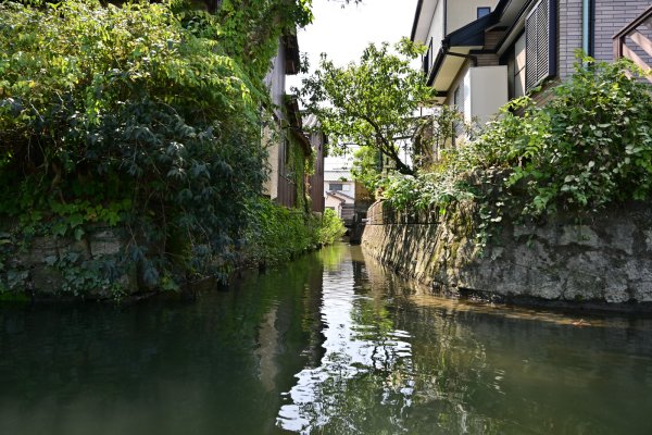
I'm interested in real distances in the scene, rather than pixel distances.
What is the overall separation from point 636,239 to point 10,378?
748cm

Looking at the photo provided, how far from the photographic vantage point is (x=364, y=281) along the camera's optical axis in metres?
11.1

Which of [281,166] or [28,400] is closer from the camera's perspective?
[28,400]

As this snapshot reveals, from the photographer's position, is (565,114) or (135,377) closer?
(135,377)

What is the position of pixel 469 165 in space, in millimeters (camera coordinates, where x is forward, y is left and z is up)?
(8359, -2416, 866)

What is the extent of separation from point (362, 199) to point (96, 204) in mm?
32639

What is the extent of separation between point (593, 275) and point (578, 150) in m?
1.75

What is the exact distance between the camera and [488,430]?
2.99m

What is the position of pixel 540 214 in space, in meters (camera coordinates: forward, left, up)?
(7.31, -3.15, 0.04)

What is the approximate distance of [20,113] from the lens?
5871mm

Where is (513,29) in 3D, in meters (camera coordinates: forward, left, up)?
(13.76, -5.18, 5.18)

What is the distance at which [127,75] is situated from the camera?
598 centimetres

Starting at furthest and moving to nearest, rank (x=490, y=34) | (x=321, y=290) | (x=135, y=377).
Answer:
(x=490, y=34) → (x=321, y=290) → (x=135, y=377)

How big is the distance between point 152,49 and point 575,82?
18.5 feet

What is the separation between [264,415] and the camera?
3.16 metres

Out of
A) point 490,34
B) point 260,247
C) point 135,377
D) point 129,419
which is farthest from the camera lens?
point 490,34

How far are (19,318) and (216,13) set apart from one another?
22.0 feet

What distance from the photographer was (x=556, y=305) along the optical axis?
7.05m

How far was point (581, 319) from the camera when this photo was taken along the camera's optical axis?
6.30m

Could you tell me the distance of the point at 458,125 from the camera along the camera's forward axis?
54.1 feet

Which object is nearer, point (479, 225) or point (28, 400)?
point (28, 400)

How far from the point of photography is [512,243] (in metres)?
7.50

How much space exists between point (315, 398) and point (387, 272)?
384 inches
